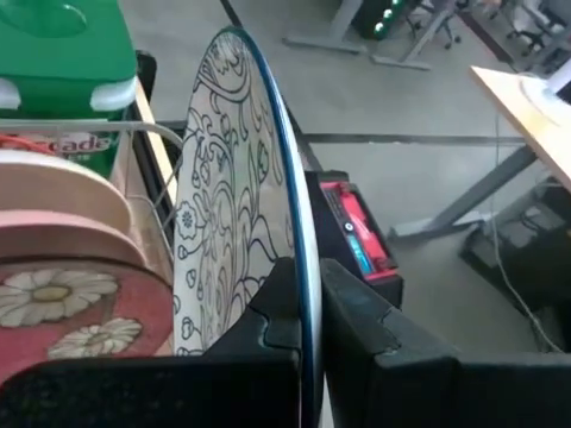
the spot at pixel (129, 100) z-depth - 12.9 inches
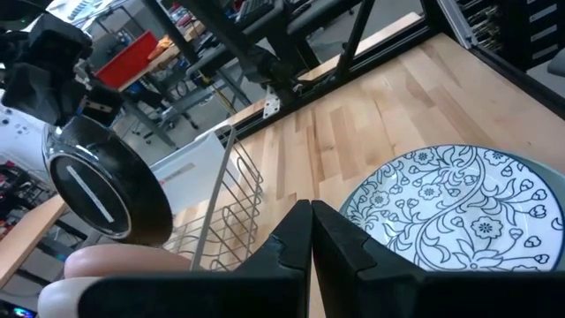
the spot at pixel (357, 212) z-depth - 15.1 inches
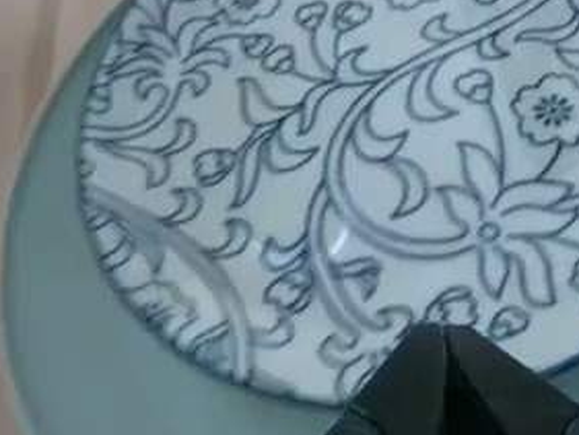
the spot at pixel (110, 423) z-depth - 8.1 inches
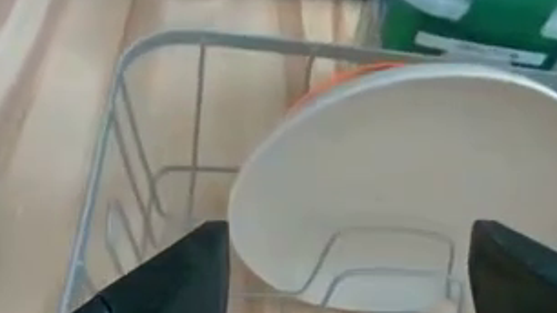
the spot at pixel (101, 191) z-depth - 16.5 inches
